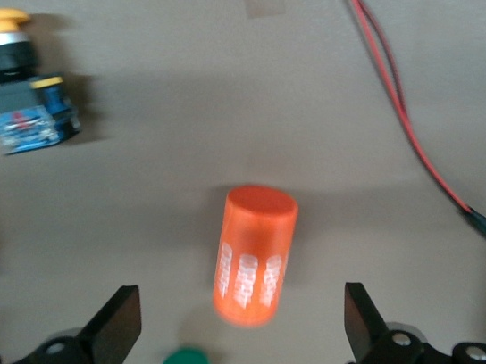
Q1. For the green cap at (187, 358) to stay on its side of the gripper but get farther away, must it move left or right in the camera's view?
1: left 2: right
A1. 1

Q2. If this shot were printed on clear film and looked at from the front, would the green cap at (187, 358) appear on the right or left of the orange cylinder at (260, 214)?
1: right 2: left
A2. 2

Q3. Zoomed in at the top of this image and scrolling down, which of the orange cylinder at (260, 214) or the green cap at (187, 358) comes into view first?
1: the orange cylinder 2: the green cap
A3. 1

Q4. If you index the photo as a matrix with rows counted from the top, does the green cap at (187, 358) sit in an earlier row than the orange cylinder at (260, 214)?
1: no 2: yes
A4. 1

